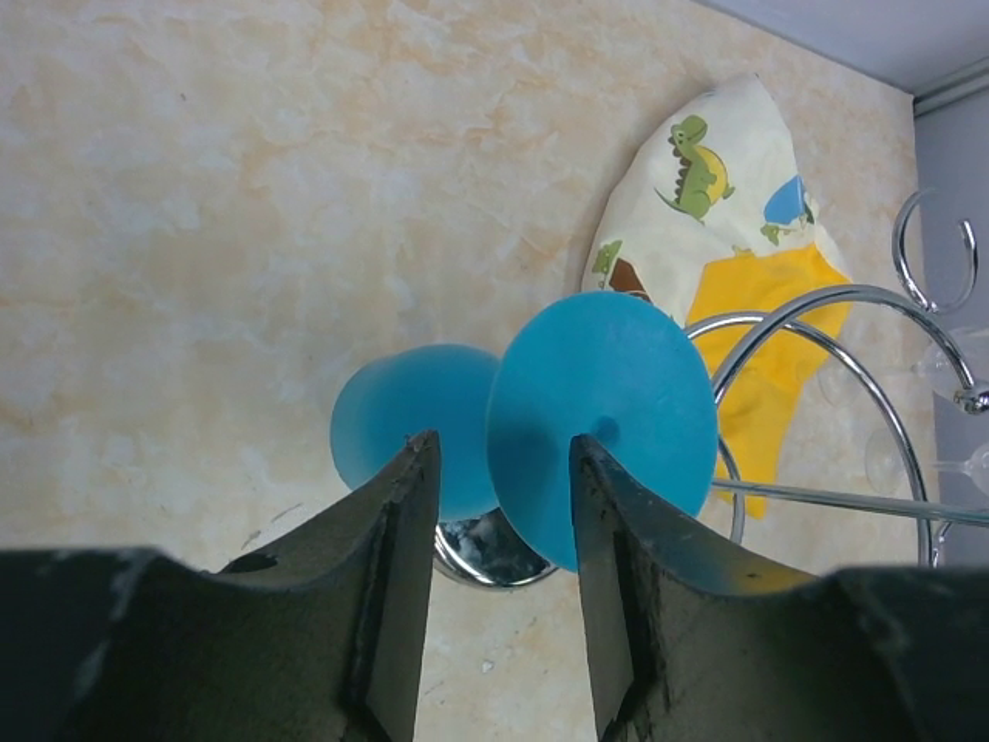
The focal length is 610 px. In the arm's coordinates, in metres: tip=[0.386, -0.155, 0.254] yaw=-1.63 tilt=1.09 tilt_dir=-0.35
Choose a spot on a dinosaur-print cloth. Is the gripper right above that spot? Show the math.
Dinosaur-print cloth: pixel (708, 231)
Going straight down, the gripper lands at: (506, 449)
Gap right in the picture ~ 0.272 m
Gap up in the picture ~ 0.170 m
Picture right, in the arm's axes = (cos(yaw), sin(yaw)) = (cos(-1.63), sin(-1.63)) = (-0.059, -0.998)
Picture up, in the arm's axes = (-sin(yaw), cos(yaw)) = (0.998, -0.059)
Move = gap right * picture right + gap up * picture up = 0.272 * (-0.059, -0.998) + 0.170 * (0.998, -0.059) = (0.154, -0.281) m
Target = tip + move = (0.386, -0.155) + (0.154, -0.281) = (0.540, -0.436) m
Length of the move = sqrt(0.154**2 + (-0.281)**2) = 0.320 m
Lined up (within 0.02 m)? 0.320 >= 0.02, so no
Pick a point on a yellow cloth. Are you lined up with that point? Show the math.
Yellow cloth: pixel (757, 410)
Going straight down, the gripper lands at: (506, 449)
Gap right in the picture ~ 0.324 m
Gap up in the picture ~ 0.036 m
Picture right, in the arm's axes = (cos(yaw), sin(yaw)) = (cos(-1.63), sin(-1.63)) = (-0.059, -0.998)
Picture up, in the arm's axes = (-sin(yaw), cos(yaw)) = (0.998, -0.059)
Move = gap right * picture right + gap up * picture up = 0.324 * (-0.059, -0.998) + 0.036 * (0.998, -0.059) = (0.017, -0.325) m
Target = tip + move = (0.386, -0.155) + (0.017, -0.325) = (0.403, -0.480) m
Length of the move = sqrt(0.017**2 + (-0.325)**2) = 0.325 m
Lined up (within 0.02 m)? 0.325 >= 0.02, so no
